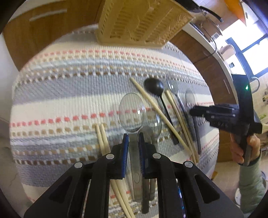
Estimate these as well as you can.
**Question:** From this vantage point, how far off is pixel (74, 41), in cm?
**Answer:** That's 13.3 centimeters.

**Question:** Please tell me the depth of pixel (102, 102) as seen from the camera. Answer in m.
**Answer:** The camera is 0.129 meters from pixel (102, 102).

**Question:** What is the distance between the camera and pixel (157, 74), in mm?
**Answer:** Roughly 191 millimeters from the viewpoint.

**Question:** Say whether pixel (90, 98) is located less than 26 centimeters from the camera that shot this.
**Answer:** Yep.

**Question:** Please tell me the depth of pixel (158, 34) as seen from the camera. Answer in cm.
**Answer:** Looks like 16.7 centimeters.

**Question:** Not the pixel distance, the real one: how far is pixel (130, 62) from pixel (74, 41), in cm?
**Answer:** Straight line: 11.9 centimeters.

